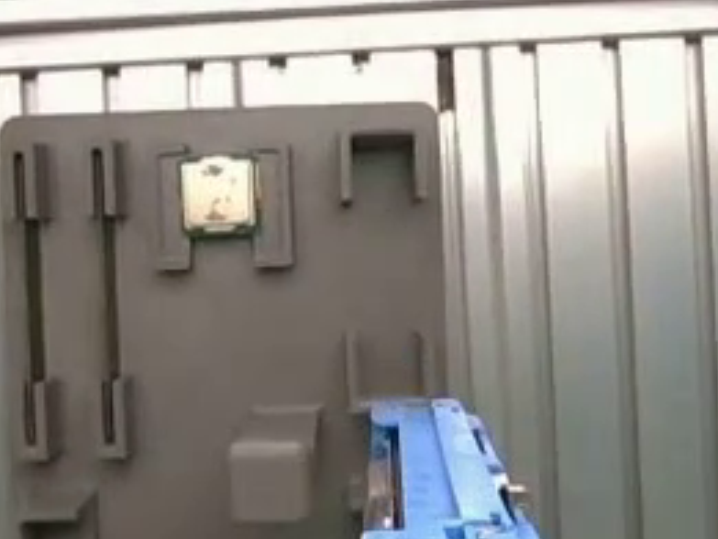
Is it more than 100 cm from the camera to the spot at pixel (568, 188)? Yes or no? No
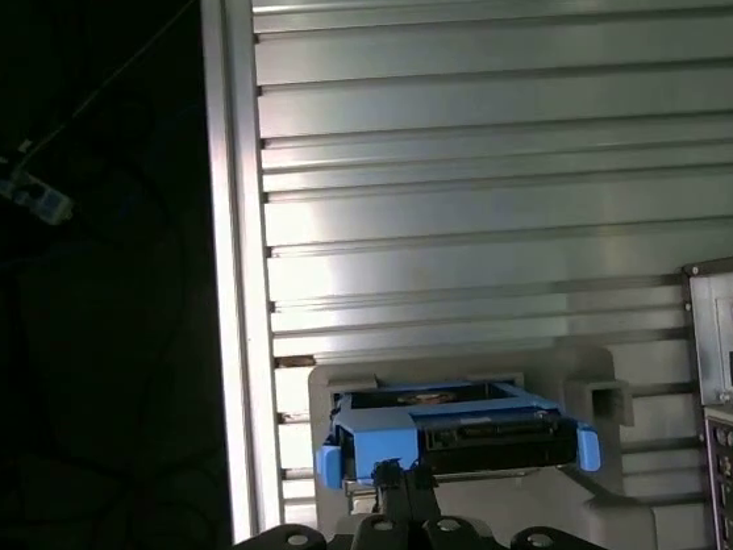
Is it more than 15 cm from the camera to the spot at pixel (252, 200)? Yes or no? Yes
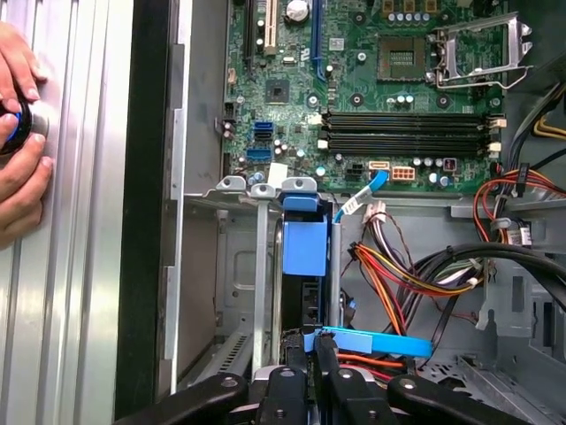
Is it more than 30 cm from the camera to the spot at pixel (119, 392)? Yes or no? No
